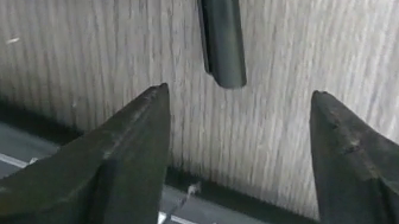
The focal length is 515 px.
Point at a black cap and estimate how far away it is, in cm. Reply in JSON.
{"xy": [223, 32], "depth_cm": 17.2}
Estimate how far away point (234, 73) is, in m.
0.179
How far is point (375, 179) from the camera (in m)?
0.079
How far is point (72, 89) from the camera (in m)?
0.189
